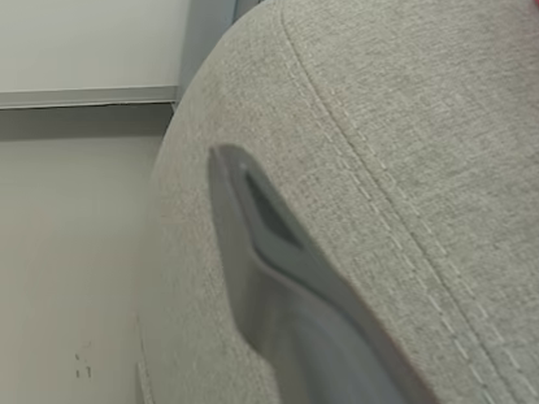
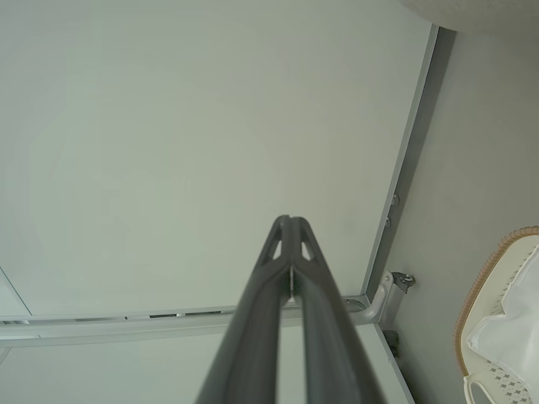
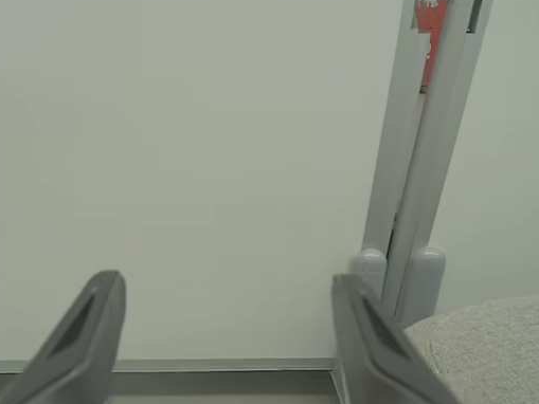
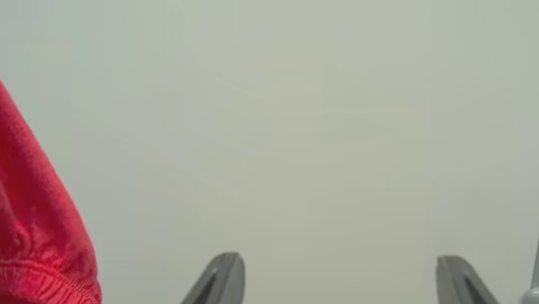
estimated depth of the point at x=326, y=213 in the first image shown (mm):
216
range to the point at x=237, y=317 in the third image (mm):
612
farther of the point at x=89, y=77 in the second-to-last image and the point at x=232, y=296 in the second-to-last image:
point at x=232, y=296 in the second-to-last image
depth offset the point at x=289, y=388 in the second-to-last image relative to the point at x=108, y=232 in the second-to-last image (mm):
149
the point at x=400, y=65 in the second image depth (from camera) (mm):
624
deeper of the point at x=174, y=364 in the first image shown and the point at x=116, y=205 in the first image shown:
point at x=116, y=205 in the first image shown
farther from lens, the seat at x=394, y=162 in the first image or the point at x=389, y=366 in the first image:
seat at x=394, y=162 in the first image
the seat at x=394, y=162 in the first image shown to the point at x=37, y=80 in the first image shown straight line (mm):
447
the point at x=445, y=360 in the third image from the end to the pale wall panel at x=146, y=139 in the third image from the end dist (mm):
933
